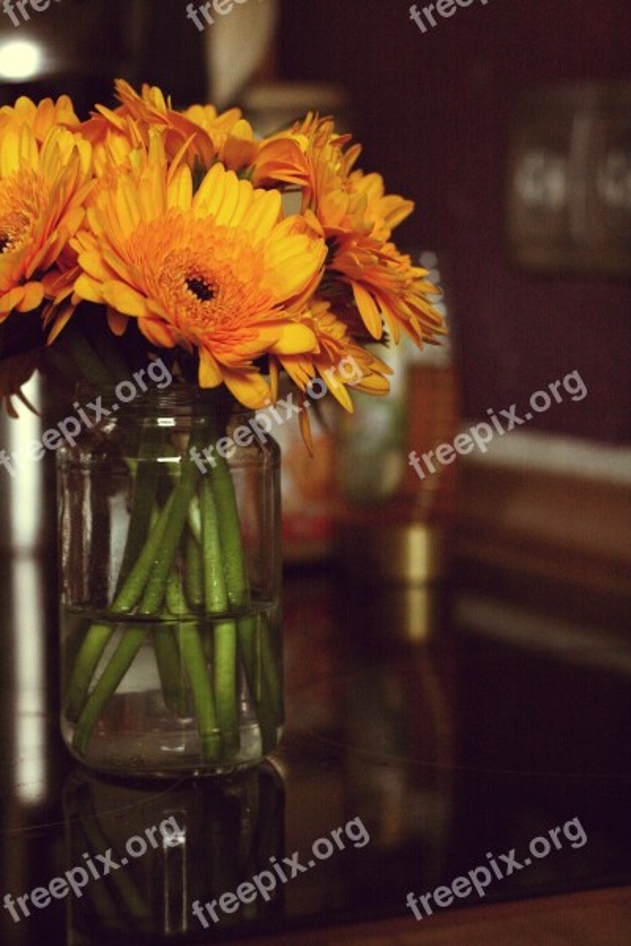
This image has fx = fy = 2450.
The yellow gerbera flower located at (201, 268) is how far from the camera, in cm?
approx. 92.3 centimeters
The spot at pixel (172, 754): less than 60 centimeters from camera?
no
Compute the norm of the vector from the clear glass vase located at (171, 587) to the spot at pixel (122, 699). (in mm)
approx. 51 millimeters
